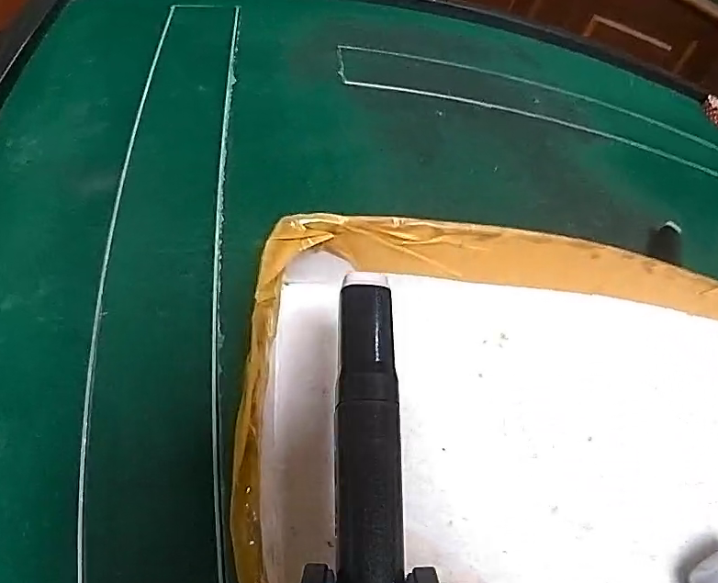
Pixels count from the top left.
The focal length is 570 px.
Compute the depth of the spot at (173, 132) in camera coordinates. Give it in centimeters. The camera is 26.0 cm from the spot at (173, 132).
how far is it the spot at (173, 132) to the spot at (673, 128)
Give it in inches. The distance is about 15.0 in.
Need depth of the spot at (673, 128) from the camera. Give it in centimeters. Depth: 40.6 cm.
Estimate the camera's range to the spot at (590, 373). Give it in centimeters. Estimated at 20.3 cm.
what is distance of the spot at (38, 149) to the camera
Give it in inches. Around 9.5 in.
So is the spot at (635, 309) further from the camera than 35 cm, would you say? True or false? false
